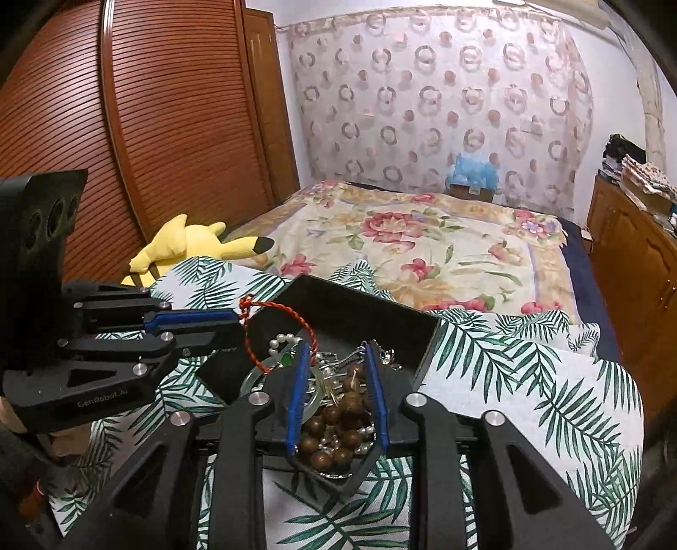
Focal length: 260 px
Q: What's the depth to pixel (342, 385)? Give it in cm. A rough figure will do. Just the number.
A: 18
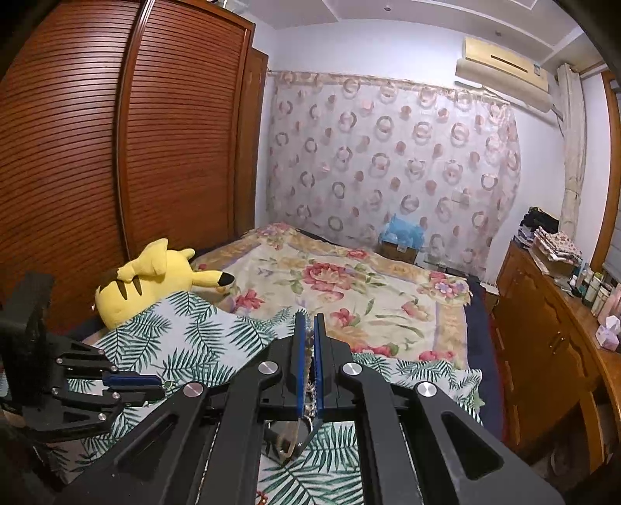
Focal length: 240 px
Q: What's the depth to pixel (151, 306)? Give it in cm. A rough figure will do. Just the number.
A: 44
